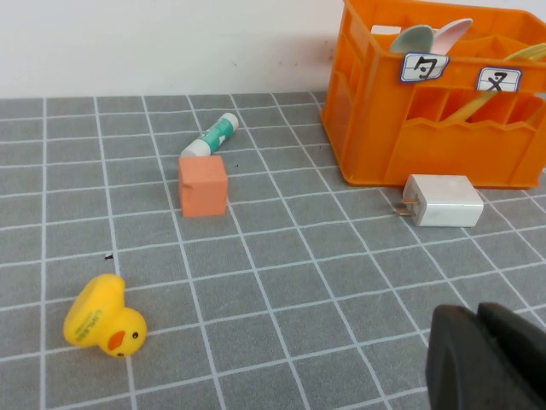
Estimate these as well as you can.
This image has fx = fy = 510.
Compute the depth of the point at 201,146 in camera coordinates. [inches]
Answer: 19 inches
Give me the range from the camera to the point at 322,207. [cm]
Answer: 47 centimeters
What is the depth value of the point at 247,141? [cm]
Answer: 55 centimeters
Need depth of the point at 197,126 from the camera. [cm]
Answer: 56 centimeters
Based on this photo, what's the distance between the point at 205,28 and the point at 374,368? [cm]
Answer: 41 centimeters
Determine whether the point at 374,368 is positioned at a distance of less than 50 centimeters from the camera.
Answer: yes
